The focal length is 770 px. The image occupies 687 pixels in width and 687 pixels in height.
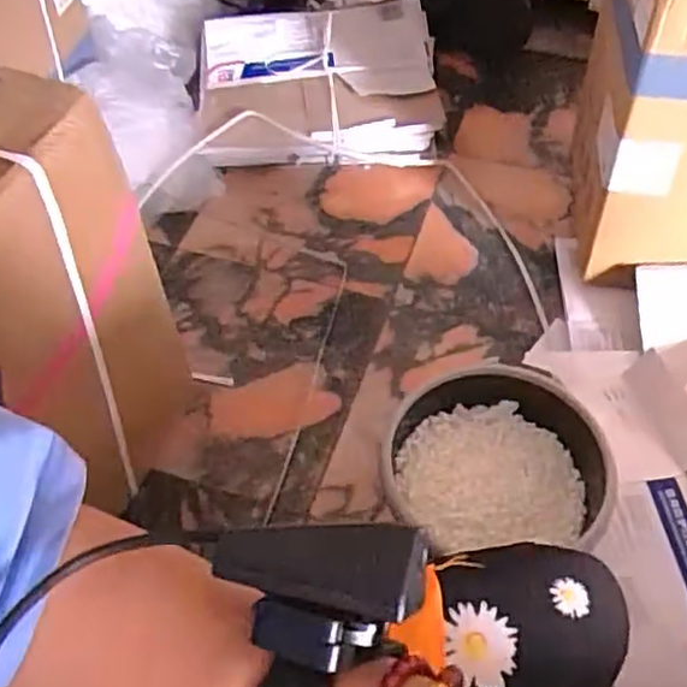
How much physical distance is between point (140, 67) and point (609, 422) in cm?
99.1

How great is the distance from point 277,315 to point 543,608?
82.0 cm

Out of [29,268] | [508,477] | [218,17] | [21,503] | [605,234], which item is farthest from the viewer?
[218,17]

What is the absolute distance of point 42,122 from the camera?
710 mm

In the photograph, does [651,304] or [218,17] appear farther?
[218,17]

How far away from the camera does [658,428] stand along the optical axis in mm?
1008

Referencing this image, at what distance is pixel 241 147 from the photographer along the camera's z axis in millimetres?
1357

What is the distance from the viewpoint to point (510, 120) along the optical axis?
1480 mm

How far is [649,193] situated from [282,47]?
0.756 m

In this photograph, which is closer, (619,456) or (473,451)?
(473,451)

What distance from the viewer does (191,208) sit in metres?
1.335

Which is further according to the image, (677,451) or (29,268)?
(677,451)

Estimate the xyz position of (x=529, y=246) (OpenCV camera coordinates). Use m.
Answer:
(0.326, -0.171, 1.332)

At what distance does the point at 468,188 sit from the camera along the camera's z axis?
137.8 centimetres

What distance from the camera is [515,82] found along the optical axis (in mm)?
1559

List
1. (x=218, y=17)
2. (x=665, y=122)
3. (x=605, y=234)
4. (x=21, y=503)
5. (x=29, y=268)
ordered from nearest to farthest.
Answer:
(x=21, y=503), (x=29, y=268), (x=665, y=122), (x=605, y=234), (x=218, y=17)

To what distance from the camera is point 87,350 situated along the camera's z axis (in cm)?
75.9

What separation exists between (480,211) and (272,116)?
40.8 cm

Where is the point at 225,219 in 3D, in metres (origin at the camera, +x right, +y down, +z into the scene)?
(-0.202, -0.214, 1.335)

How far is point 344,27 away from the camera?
143.7 centimetres

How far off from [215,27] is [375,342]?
722 millimetres

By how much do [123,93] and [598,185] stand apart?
81.2 centimetres

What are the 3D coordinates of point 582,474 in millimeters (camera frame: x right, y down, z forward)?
(269, 147, 869)
